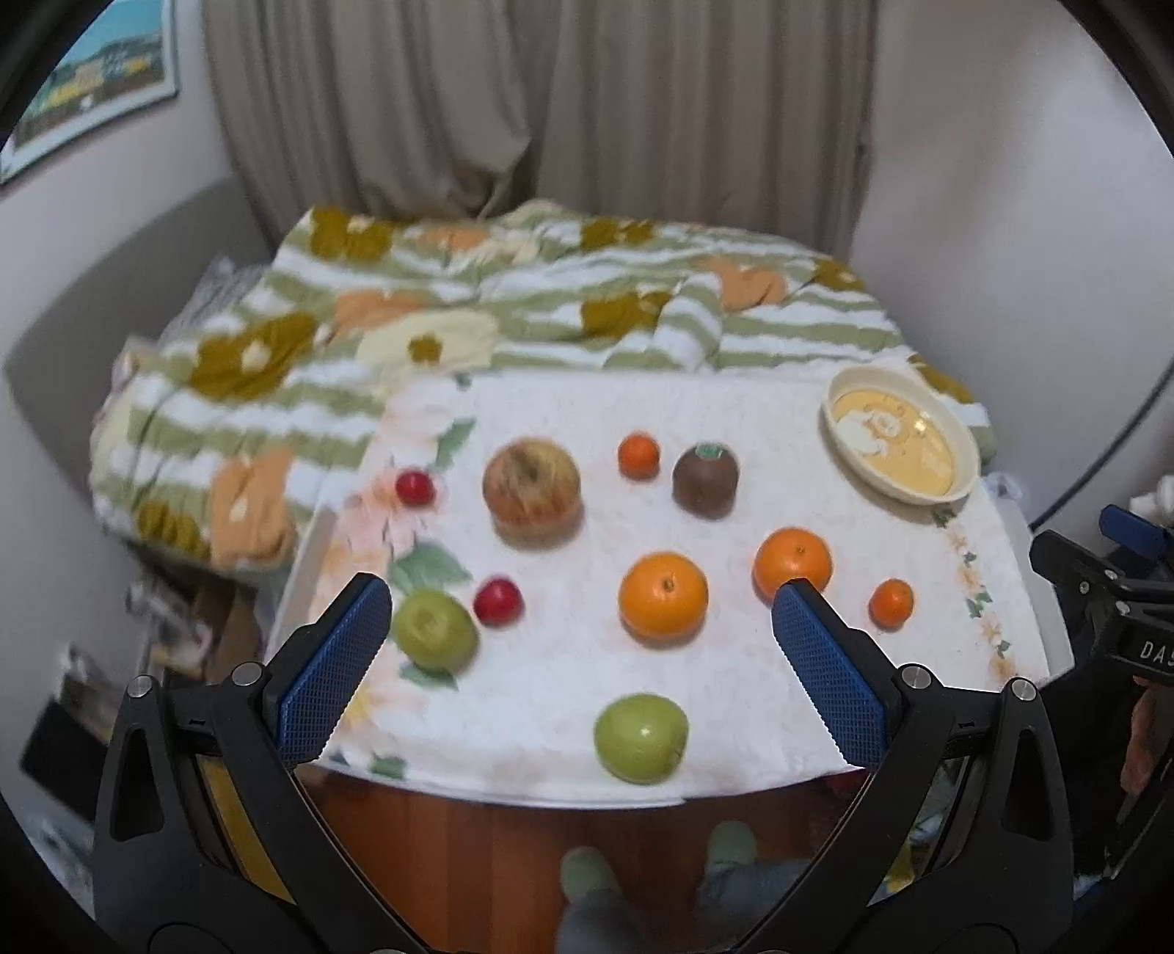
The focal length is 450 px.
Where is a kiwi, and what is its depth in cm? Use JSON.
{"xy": [706, 468], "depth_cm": 34.0}
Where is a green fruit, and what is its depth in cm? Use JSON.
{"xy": [642, 733], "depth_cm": 20.4}
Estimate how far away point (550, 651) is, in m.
0.282
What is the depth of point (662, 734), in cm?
20.4
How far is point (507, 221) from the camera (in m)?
1.225
